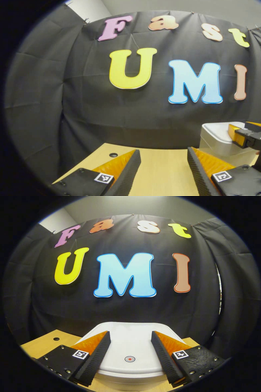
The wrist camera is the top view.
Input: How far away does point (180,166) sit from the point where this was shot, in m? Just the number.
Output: 0.431
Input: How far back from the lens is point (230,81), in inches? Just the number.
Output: 21.7
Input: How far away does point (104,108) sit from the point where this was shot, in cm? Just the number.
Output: 80.1
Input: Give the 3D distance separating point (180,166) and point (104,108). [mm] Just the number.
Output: 681
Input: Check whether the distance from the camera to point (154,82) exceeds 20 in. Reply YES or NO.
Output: YES
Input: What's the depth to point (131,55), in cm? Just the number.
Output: 78.2
